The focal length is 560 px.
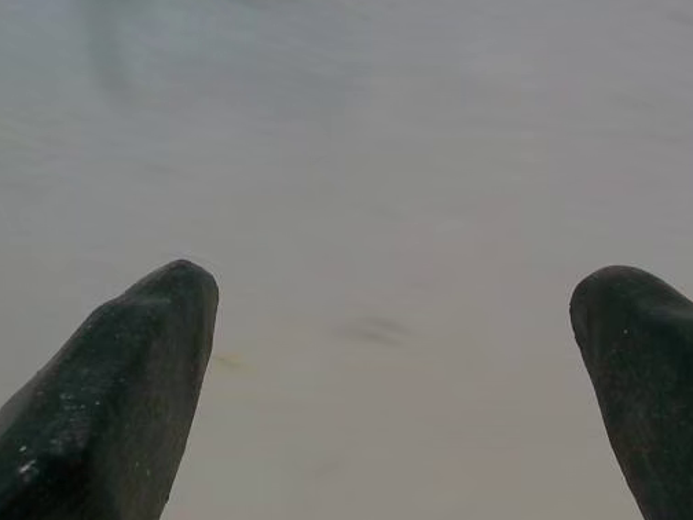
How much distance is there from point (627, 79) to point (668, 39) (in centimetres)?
1.5

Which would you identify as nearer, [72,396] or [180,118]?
[72,396]

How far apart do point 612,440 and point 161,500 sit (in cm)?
6.9

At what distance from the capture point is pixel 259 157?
0.654 feet

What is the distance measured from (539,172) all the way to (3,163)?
0.196 m

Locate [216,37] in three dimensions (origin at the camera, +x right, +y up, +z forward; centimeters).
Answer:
(-4.2, 7.1, 17.6)

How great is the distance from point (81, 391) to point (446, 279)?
0.178 meters

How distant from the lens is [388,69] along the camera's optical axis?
18.0 cm

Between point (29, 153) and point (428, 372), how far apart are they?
185 millimetres

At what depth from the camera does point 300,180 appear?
20.4 cm

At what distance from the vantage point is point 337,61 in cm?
17.9

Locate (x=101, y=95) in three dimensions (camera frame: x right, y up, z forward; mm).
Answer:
(-84, 56, 188)

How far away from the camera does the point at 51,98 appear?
0.621ft

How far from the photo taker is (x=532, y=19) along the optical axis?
169 millimetres

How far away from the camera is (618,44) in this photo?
171 millimetres

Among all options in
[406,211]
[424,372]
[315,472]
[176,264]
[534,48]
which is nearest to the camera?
[176,264]

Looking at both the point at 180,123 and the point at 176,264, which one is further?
the point at 180,123

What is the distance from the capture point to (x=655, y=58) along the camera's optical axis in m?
0.173

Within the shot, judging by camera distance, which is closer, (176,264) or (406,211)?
(176,264)

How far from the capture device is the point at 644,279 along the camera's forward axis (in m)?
0.090

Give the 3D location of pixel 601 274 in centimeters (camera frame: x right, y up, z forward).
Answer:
(4.4, -0.2, 9.6)

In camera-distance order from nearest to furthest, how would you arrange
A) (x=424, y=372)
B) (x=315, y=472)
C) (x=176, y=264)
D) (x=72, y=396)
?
1. (x=72, y=396)
2. (x=176, y=264)
3. (x=424, y=372)
4. (x=315, y=472)
